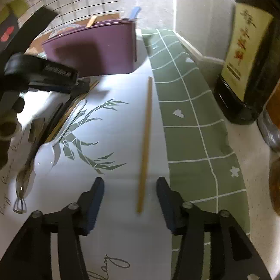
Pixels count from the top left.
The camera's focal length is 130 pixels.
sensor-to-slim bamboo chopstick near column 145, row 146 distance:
14.8 cm.
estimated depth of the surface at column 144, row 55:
26.1 cm.
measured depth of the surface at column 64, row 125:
16.9 cm.
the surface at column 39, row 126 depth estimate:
17.2 cm.
